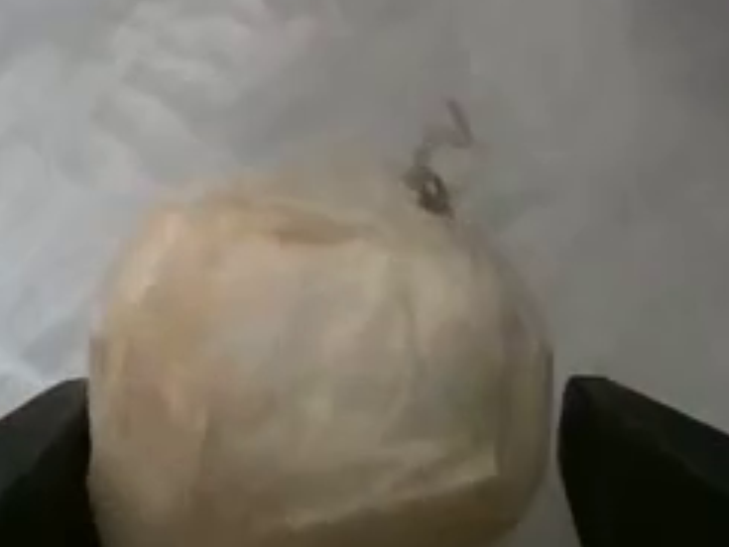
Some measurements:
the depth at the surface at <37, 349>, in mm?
113 mm, roughly.
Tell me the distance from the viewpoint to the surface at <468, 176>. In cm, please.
About 13.5 cm.
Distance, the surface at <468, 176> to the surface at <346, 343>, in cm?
They're about 4.9 cm apart.
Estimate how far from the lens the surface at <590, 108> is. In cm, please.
About 14.4 cm.
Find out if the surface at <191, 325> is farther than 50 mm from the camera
Yes.
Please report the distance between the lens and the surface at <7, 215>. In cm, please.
I'd say 11.7 cm.
